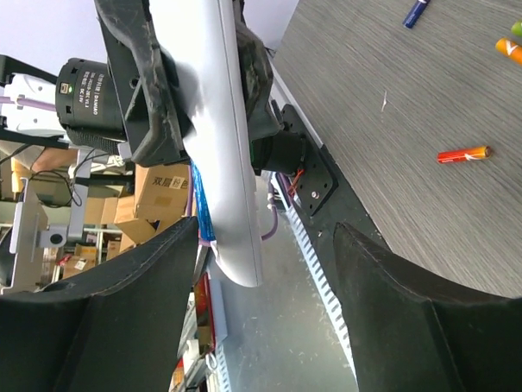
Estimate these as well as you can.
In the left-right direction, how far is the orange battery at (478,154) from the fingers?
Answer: Right by 0.170 metres
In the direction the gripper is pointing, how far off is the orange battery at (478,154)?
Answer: About 0.111 metres
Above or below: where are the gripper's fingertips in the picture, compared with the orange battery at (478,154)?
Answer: Below
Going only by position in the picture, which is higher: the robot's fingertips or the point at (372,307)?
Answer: The robot's fingertips
